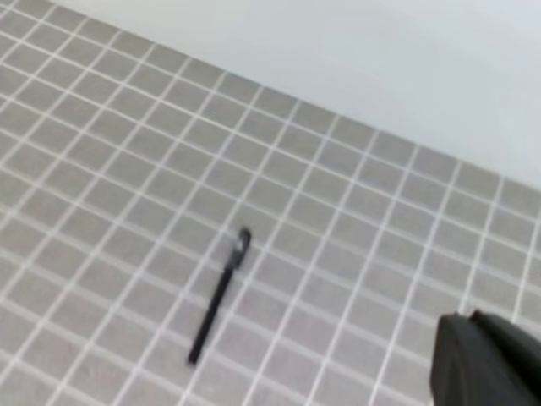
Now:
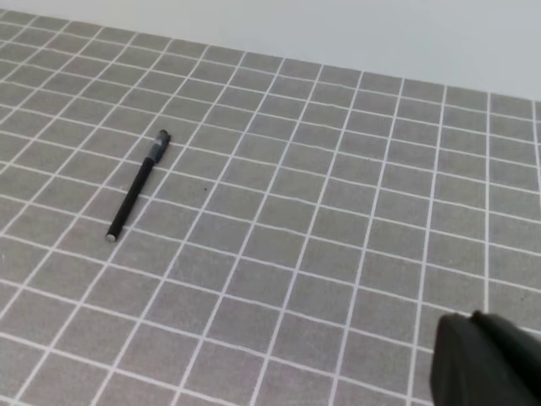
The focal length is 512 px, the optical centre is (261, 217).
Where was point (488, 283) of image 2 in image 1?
out of view
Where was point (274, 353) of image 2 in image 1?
out of view
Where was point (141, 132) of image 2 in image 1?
[223, 224]
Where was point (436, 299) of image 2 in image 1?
out of view
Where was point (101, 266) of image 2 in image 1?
[179, 397]
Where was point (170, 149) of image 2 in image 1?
[249, 252]
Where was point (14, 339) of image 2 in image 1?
out of view
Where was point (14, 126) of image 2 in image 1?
[103, 203]
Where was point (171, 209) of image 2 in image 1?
[246, 332]
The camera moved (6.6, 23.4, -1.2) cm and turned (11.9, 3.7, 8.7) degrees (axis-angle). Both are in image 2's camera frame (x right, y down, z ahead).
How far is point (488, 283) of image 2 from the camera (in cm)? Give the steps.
Match in image 1: out of view, so can't triangulate
Estimated depth ≈ 46.0 cm
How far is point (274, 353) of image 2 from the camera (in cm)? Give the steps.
Match in image 1: out of view, so can't triangulate
Estimated depth ≈ 39.7 cm
